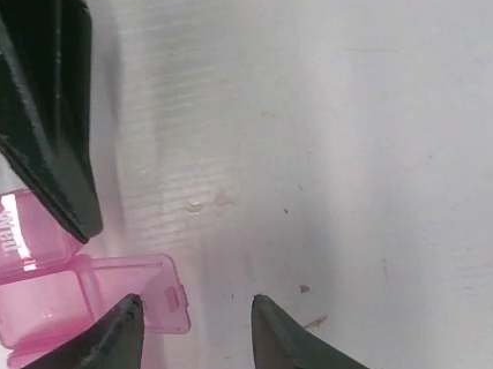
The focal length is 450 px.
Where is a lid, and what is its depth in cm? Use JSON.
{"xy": [7, 235], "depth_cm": 15.4}
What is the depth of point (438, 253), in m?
0.195
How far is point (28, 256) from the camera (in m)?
0.156
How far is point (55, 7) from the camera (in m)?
0.129
